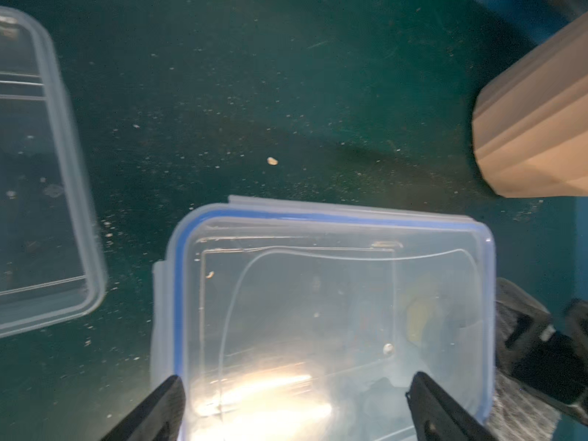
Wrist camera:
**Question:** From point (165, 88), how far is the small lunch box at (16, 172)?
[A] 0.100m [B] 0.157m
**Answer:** [A]

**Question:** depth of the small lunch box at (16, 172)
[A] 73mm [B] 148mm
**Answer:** [B]

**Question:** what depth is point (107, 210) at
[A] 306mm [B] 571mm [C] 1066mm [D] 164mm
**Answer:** [D]

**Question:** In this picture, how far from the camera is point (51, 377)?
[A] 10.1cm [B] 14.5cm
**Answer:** [B]

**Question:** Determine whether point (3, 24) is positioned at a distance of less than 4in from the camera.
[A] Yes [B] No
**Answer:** [B]

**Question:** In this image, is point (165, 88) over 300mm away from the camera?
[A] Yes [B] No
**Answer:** [B]

